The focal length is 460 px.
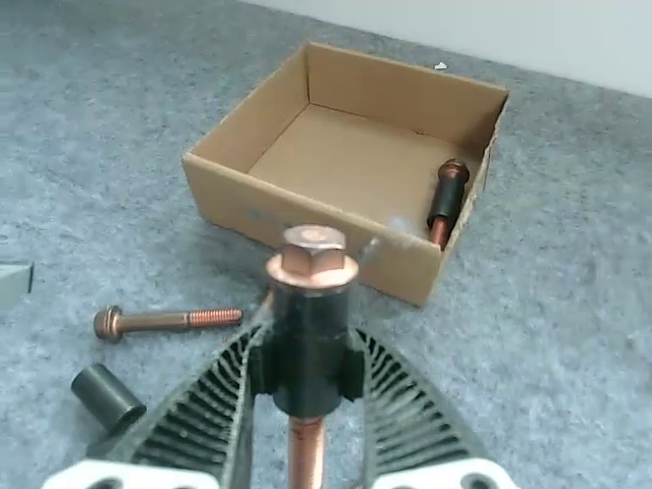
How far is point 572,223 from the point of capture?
29.1cm

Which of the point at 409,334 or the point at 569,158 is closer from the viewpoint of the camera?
the point at 409,334

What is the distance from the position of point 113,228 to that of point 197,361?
0.383ft

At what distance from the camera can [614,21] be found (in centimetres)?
35.4

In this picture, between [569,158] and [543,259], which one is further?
[569,158]

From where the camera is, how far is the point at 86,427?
217mm

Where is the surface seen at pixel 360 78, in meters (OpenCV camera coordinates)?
(0.017, -0.122, 0.338)

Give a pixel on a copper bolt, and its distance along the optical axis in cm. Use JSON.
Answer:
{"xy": [312, 254], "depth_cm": 9.8}

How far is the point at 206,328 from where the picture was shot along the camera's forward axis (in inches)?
9.78

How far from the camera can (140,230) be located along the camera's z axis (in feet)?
0.967

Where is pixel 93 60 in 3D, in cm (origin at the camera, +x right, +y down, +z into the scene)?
(-23.1, -17.4, 43.5)

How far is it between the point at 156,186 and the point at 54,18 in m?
0.324

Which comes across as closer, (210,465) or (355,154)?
(210,465)

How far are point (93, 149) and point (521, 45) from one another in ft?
1.189

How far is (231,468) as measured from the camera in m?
0.079

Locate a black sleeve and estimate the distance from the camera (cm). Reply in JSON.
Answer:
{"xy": [306, 341], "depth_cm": 10.5}

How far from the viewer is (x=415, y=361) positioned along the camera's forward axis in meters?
0.234

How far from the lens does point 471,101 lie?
311 millimetres

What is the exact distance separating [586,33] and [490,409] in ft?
1.042
